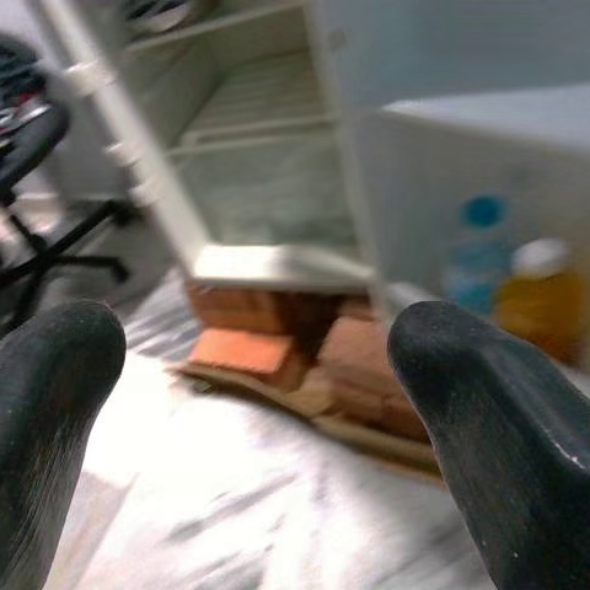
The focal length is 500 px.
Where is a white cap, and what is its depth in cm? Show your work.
Location: (541, 258)
Edges: (513, 258), (569, 258)
Apparent size = 569 − 513 = 56 px
Real size ≈ 4.3 cm
Depth = focal length × real size ÷ apparent size = 500 × 4.3 ÷ 56 = 38.4 cm
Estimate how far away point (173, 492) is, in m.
0.91
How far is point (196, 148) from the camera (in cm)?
82.0
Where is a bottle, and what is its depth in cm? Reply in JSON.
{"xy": [478, 258], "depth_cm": 45.7}
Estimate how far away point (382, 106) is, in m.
0.42
